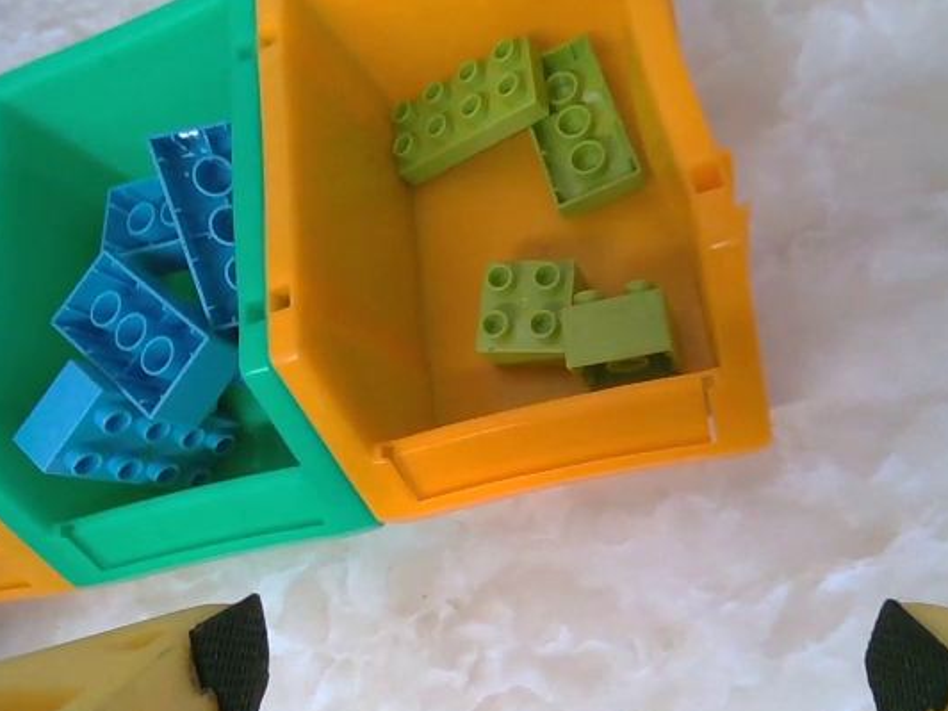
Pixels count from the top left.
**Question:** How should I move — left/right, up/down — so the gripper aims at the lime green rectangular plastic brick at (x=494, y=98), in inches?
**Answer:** left by 0.9 and up by 2.1

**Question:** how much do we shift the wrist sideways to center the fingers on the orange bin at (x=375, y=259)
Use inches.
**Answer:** left by 2.4

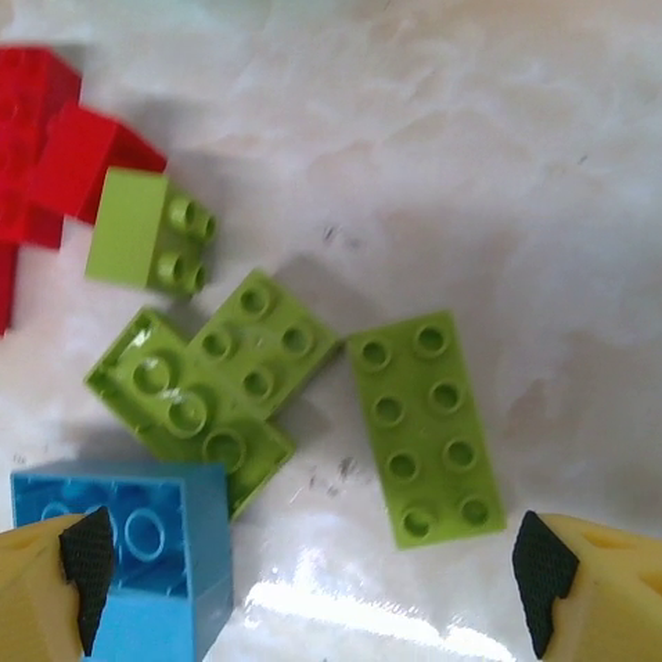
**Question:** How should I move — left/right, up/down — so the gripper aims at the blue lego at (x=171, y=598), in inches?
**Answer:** left by 1.4 and down by 1.9

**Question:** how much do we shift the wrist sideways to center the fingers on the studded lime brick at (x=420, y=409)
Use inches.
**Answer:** right by 1.2

